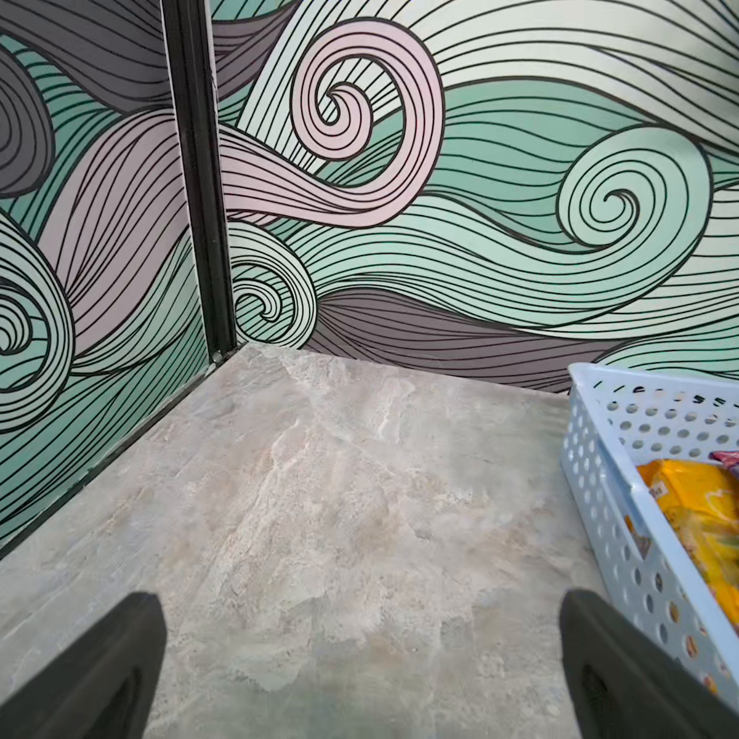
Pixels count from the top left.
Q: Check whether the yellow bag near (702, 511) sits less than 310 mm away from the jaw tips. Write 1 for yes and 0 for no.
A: 1
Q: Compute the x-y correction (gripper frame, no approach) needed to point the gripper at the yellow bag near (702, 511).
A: 199 mm right, 85 mm down
